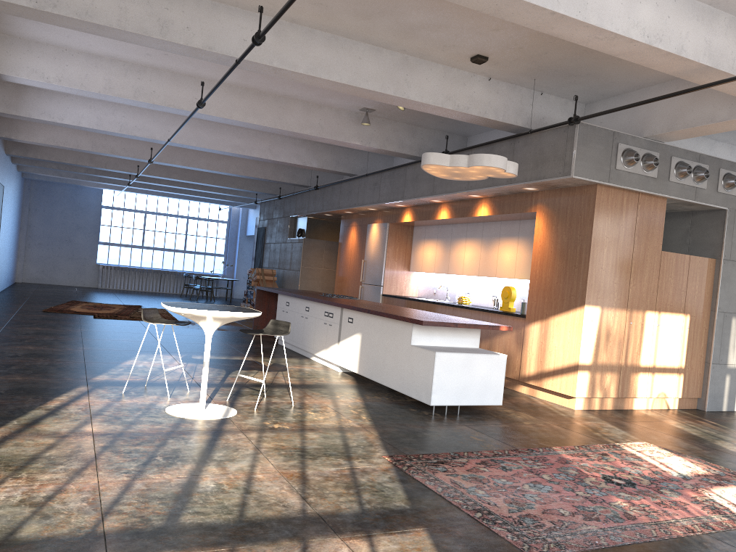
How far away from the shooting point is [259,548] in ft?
10.1

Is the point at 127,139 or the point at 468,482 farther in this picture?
the point at 127,139

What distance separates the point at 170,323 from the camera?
630 cm

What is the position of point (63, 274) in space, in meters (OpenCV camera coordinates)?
(-10.81, -0.04, 23.30)

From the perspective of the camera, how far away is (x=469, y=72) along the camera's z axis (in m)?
7.88

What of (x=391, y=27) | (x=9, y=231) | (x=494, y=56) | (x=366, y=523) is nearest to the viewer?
(x=366, y=523)

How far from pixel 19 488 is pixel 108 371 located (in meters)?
3.89

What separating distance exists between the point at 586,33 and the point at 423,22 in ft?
6.42

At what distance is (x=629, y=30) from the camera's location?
511cm

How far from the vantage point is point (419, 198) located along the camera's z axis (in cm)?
1051

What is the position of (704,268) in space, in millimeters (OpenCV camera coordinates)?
(4476, -97, 8370)

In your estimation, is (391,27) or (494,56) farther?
(494,56)

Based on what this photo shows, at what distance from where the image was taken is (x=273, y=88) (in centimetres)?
957

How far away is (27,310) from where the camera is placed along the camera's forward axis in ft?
43.7

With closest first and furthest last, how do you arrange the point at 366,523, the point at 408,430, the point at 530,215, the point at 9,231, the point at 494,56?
the point at 366,523
the point at 408,430
the point at 494,56
the point at 530,215
the point at 9,231

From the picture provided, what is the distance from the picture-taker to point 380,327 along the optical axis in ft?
25.3

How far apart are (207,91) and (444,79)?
368 cm

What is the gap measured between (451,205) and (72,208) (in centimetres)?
1751

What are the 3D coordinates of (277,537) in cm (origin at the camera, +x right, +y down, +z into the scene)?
(-46, 132, 324)

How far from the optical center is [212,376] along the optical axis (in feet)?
25.1

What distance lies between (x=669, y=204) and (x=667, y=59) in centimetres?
346

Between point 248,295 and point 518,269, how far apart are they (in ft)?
30.4

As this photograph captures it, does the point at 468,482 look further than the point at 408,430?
No
